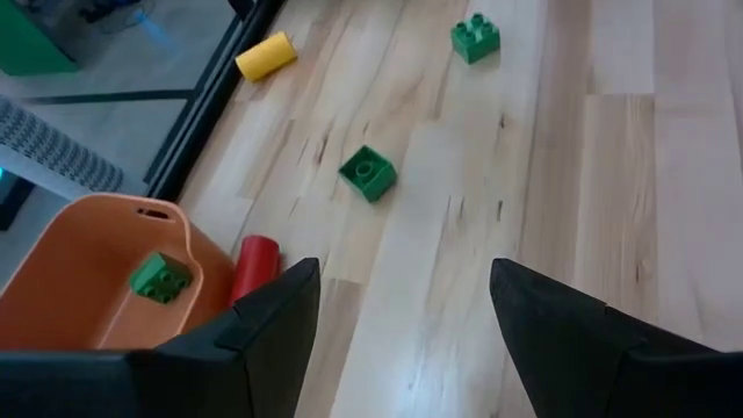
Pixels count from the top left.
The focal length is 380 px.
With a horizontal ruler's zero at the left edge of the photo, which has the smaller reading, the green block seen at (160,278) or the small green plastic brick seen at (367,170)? the green block
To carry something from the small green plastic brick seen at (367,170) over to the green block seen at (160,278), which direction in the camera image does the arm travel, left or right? left
